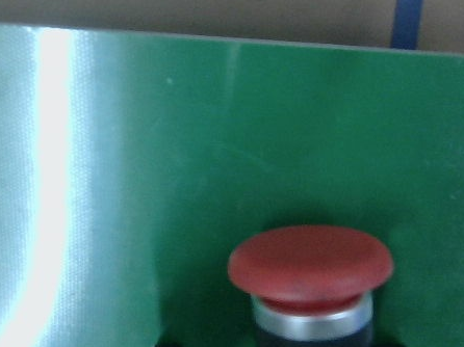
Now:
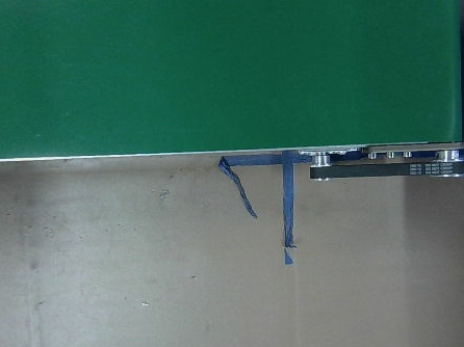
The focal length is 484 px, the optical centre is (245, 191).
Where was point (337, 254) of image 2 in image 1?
out of view
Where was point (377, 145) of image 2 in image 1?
out of view
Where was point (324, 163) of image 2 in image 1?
out of view
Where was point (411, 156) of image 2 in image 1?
out of view
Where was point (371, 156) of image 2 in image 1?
out of view
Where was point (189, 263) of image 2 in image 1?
out of view
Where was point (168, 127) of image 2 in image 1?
out of view
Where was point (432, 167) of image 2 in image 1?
out of view
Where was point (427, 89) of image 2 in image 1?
out of view
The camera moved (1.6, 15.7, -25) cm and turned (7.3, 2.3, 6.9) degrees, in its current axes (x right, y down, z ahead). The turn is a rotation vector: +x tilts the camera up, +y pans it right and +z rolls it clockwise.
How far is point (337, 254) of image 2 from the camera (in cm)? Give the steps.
In image 1: out of view, so can't triangulate
Depth by eye: about 46.9 cm
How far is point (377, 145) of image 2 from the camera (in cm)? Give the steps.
In image 1: out of view, so can't triangulate
Depth by eye: about 39.4 cm
